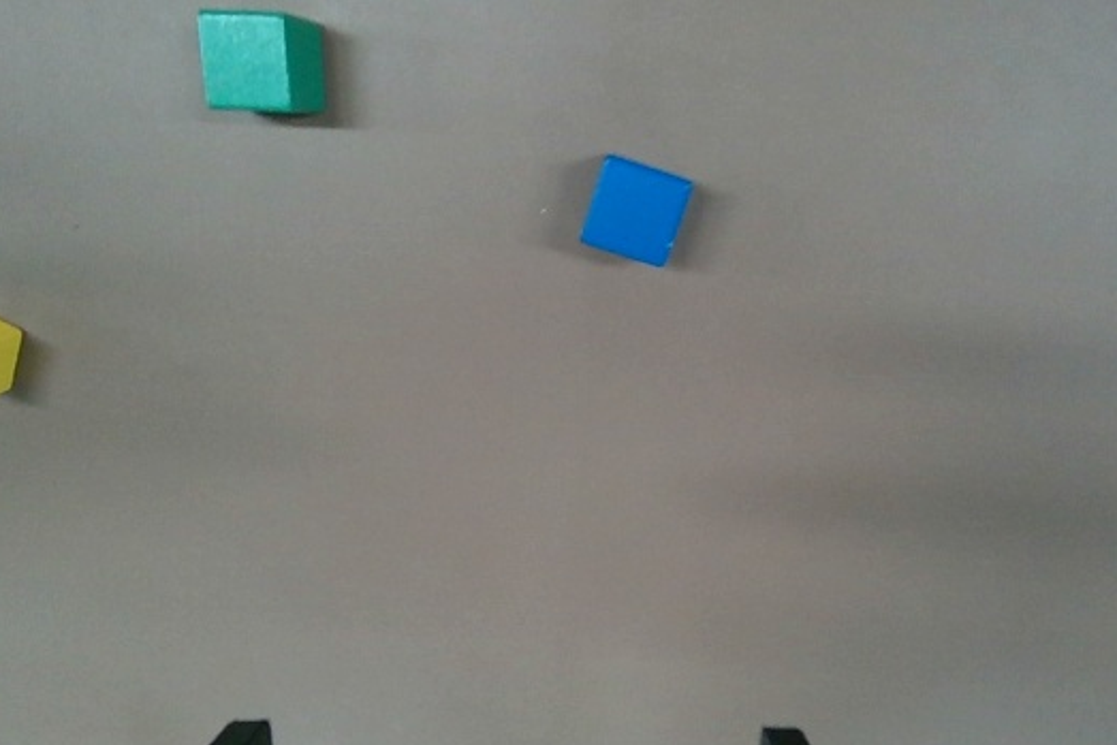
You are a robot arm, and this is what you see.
If the blue block at (639, 205) should be pushed toward the green cube at (259, 56), do the fingers go on its left or right side in the camera image? -> right
Starting from the middle of the photo, should the arm slide left or right to touch the green cube at (259, 56)? -> left
